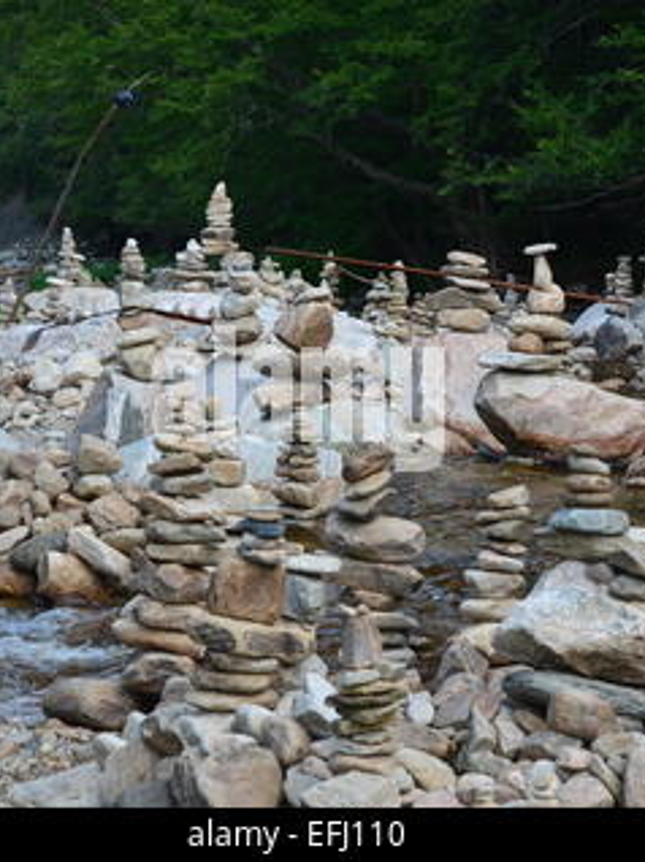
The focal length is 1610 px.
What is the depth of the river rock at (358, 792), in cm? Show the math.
Edges: (301, 795), (401, 794)
Physical size ≈ 35.2 cm
Apparent size = √((401 - 301)² + (795 - 794)²) = 100 px
Depth = focal length × physical size / apparent size = 1610 × 35.2 / 100 = 566.7 cm
